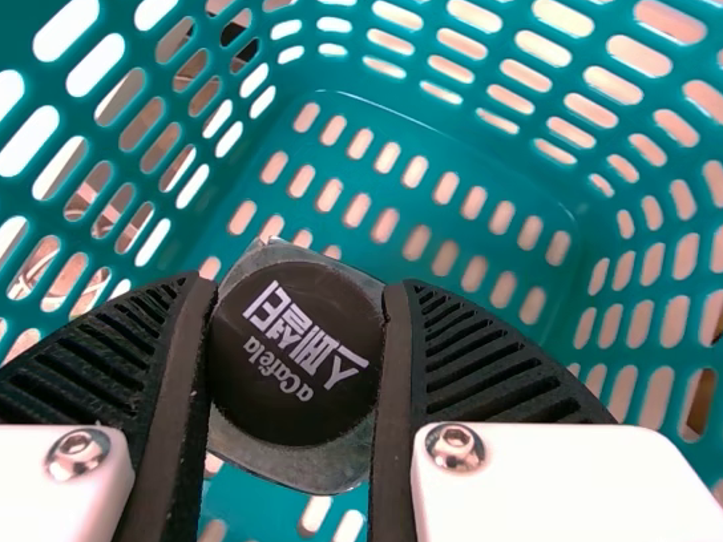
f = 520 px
Q: Distance from camera: which is greater, the point at (472, 49) or the point at (384, 153)?
A: The point at (384, 153)
Q: Looking at this photo, would you say the point at (255, 424) is nearer to the camera than the point at (562, 56)? (yes/no)
A: Yes
Q: Camera distance of the point at (173, 320)? Roughly is fine.
A: 103 mm
Q: Are the camera and the point at (72, 238) separated by more than 400 mm? (yes/no)
A: No
Q: Can you tell how far the point at (132, 20) is from the camera? Roughly is fine.
A: 167 mm
